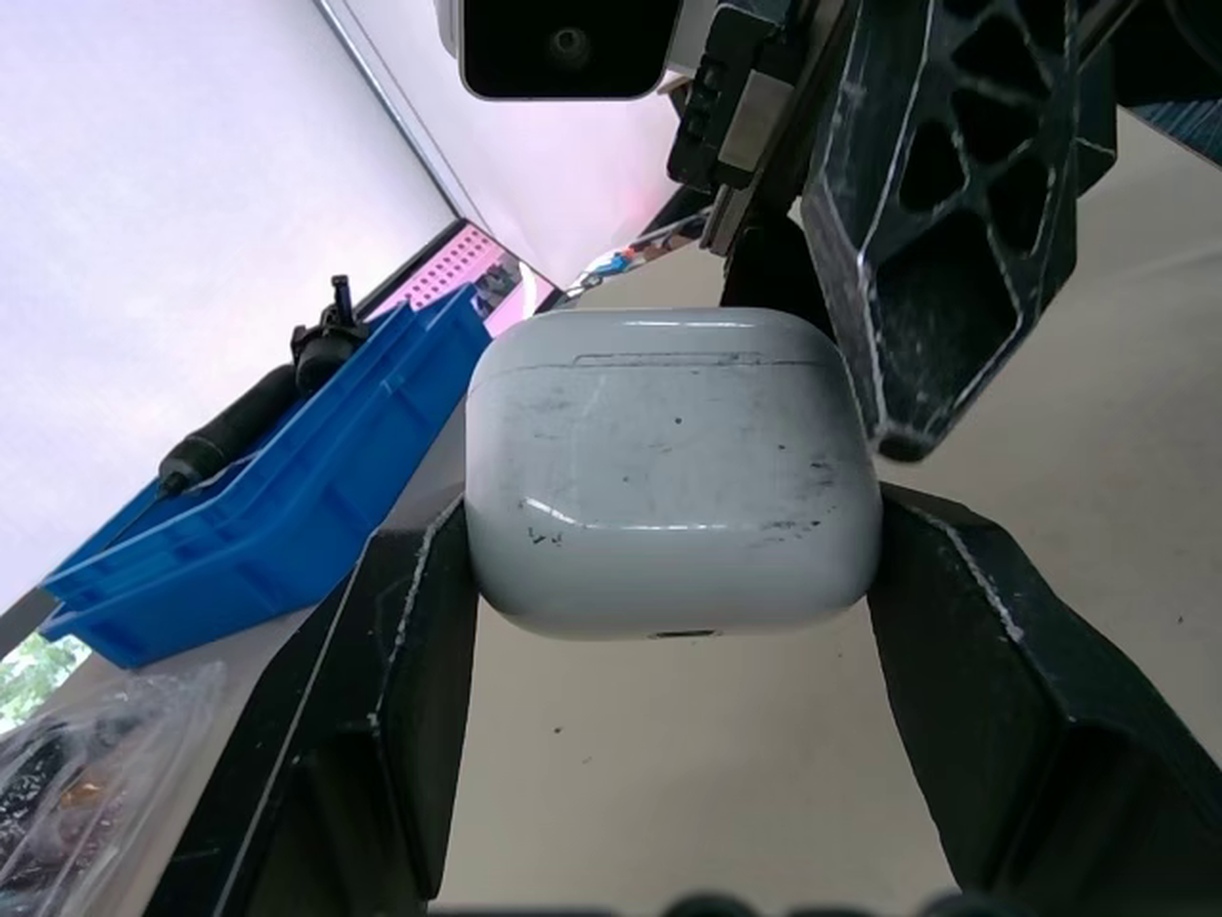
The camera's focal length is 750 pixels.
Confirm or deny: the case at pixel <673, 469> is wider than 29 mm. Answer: yes
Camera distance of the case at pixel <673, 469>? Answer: 85 mm
